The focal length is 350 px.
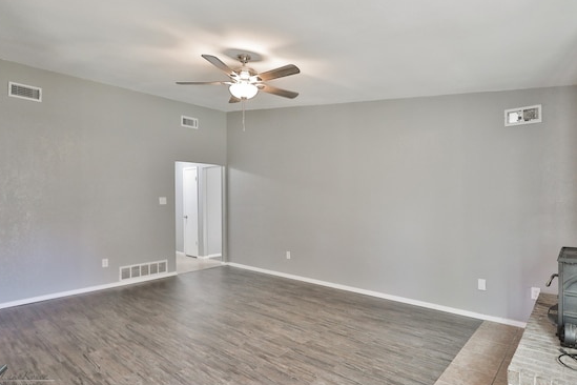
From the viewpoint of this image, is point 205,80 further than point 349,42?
Yes

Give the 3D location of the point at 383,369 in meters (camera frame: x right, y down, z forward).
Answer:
(0.77, 1.44, 2.82)

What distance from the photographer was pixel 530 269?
3662 mm

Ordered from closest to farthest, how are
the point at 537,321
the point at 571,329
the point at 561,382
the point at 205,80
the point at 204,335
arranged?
the point at 561,382, the point at 571,329, the point at 537,321, the point at 204,335, the point at 205,80

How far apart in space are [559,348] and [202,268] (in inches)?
207

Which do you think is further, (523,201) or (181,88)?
(181,88)

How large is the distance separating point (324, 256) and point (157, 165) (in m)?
2.99

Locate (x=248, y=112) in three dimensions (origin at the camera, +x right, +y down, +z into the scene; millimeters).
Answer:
(-707, -1442, 6201)

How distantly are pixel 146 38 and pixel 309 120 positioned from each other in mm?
2844

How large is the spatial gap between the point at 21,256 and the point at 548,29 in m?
5.77

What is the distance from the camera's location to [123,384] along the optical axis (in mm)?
2646

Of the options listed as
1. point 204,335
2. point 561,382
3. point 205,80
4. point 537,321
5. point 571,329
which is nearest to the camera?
point 561,382

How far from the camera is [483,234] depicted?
3.93 m

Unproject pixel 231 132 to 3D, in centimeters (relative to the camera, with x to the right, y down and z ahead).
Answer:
(-105, -114, 651)

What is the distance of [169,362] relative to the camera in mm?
2962

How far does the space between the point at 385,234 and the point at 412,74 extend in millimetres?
2115

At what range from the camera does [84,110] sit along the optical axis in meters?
4.78

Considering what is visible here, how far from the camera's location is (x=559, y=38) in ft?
8.46

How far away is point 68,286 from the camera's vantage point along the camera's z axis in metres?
4.69

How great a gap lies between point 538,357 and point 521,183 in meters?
2.07

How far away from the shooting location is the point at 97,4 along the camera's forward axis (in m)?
2.57

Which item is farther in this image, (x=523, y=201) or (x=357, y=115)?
(x=357, y=115)

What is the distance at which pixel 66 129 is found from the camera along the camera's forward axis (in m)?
4.64
